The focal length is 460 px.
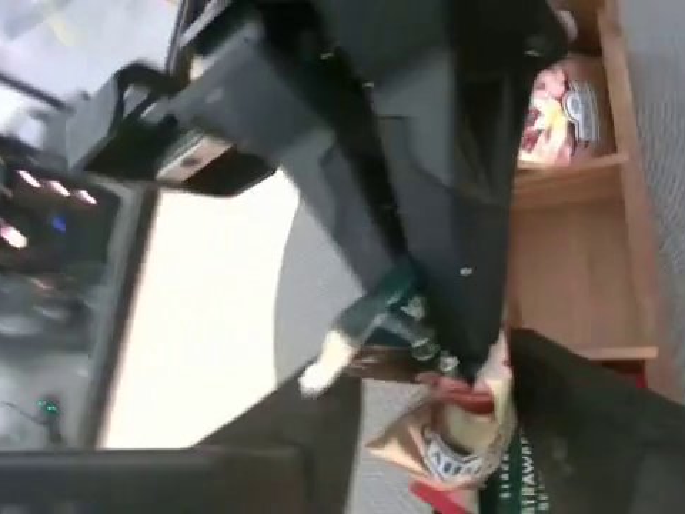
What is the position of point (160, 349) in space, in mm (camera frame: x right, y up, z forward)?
(-159, -81, 422)

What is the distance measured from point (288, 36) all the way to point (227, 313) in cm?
30.5

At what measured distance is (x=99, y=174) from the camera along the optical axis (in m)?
0.13

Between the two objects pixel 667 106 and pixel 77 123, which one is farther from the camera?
pixel 667 106

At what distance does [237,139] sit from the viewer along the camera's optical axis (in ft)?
0.33

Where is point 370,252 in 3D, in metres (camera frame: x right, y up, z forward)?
(0.005, 0.001, 0.088)

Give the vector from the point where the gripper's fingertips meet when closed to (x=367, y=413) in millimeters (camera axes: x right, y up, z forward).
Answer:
(-6, -73, 166)

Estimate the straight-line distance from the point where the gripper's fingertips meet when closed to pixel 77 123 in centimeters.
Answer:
11.1

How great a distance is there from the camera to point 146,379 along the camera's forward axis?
42.5 cm

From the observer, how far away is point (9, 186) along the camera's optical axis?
7.286 feet

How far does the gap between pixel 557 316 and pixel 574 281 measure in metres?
0.02

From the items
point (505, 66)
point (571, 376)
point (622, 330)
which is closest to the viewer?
point (571, 376)

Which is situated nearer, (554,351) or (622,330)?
(554,351)

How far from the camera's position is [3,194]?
85.32 inches

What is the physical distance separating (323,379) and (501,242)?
0.04 meters

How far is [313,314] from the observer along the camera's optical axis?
1.052 ft

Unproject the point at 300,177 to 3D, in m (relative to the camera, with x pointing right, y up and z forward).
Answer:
(-0.008, 0.016, 0.097)

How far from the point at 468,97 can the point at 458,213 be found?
2.7cm

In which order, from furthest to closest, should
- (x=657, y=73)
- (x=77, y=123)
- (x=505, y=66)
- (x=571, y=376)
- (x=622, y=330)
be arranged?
(x=657, y=73), (x=622, y=330), (x=77, y=123), (x=505, y=66), (x=571, y=376)

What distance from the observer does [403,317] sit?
0.08 meters

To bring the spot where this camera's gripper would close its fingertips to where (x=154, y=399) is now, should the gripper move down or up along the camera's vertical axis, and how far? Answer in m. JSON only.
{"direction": "down", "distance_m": 0.101}

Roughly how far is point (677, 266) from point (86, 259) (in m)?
2.32

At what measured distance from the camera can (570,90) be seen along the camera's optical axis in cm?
18.8

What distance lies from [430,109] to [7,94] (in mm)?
3300

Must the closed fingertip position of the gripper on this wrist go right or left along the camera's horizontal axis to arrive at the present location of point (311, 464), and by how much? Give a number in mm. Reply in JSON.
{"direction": "left", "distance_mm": 25}

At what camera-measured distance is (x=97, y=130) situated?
0.408ft

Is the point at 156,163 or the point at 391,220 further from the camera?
the point at 156,163
